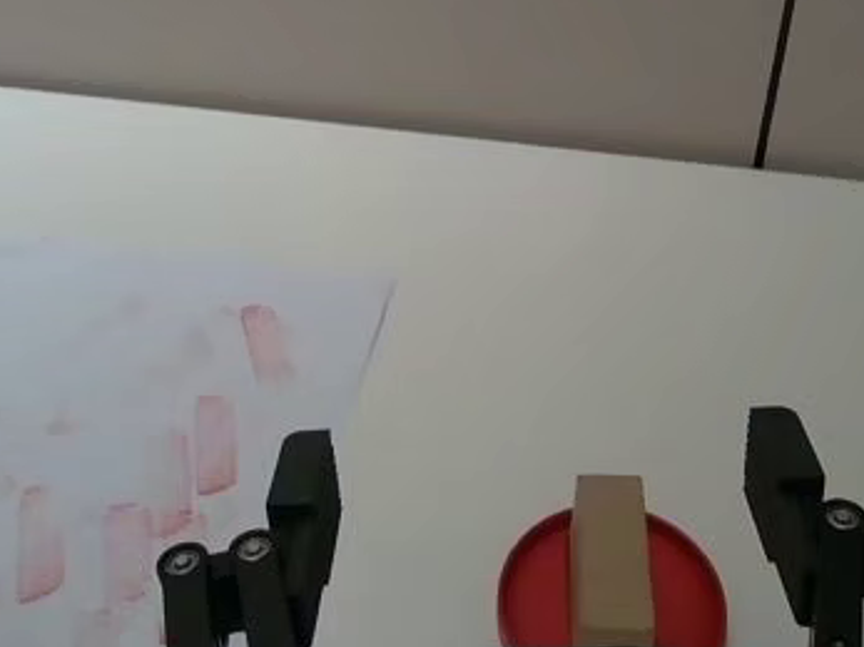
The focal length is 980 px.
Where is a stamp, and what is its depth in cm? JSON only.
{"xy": [611, 556], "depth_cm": 24.6}
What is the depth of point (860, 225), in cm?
42.3
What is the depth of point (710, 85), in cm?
44.5
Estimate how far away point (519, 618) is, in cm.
27.1
